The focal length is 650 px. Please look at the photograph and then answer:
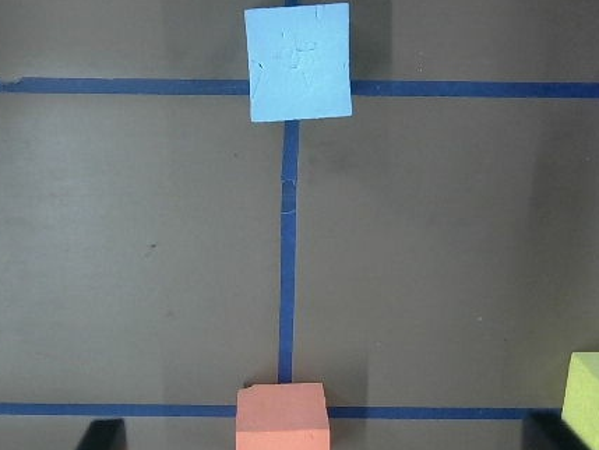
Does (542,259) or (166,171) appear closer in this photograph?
(166,171)

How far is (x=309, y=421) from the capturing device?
43.3 cm

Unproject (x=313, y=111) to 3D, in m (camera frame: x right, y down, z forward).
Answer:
(0.008, -0.064, 0.361)

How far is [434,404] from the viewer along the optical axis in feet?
1.60

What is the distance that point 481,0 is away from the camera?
402mm

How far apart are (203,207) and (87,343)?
132 mm

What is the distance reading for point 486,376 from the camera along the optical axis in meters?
0.48

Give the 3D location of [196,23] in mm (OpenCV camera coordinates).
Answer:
(-65, -126, 399)

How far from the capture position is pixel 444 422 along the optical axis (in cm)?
49.2

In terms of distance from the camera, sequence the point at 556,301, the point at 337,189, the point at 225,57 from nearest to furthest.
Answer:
1. the point at 225,57
2. the point at 337,189
3. the point at 556,301

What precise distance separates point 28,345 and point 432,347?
28.9cm

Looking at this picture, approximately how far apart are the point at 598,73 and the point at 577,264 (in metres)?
0.13

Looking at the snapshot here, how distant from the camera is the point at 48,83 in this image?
0.41 m

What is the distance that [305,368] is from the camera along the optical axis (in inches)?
18.68

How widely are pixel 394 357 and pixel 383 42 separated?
221mm

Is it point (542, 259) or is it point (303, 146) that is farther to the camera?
point (542, 259)

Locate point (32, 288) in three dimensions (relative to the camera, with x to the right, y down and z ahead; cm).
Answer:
(-18.6, 4.4, 44.8)

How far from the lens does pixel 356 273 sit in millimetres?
454

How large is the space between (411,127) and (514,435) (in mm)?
247

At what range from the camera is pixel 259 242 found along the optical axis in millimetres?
444

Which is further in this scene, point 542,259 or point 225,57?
point 542,259

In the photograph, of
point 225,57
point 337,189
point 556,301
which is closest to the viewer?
point 225,57

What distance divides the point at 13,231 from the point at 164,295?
0.365ft
